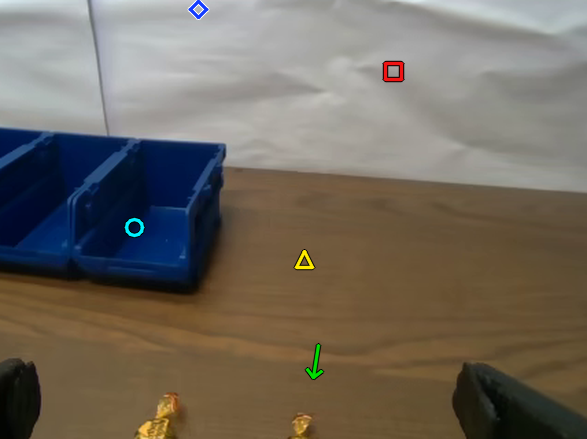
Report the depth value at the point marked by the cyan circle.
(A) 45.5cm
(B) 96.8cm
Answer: A
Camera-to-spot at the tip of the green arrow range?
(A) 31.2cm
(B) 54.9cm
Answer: A
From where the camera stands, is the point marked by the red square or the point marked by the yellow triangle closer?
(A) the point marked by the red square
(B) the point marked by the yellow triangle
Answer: B
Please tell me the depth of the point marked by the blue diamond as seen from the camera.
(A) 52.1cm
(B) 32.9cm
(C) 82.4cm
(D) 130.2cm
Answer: A
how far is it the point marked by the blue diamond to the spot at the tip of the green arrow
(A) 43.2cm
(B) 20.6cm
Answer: A
